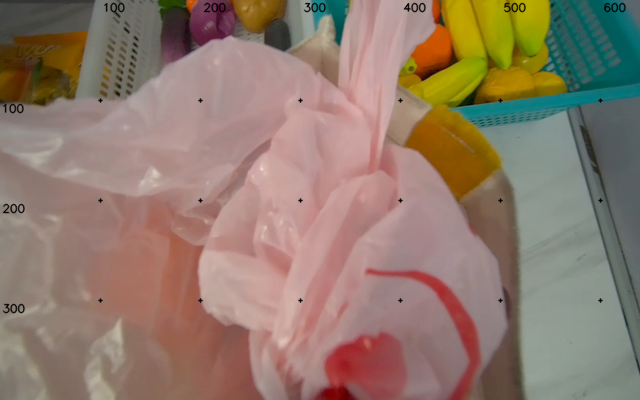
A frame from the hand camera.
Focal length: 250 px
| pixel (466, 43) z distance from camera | 30.6 centimeters |
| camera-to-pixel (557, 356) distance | 28.7 centimeters |
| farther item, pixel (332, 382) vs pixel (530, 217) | Pixel (530, 217) |
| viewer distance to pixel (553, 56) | 33.2 centimeters |
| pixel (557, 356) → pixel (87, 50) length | 63.0 centimeters |
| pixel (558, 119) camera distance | 35.1 centimeters |
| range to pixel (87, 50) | 28.0 centimeters |
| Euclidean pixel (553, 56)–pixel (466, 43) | 14.1 centimeters |
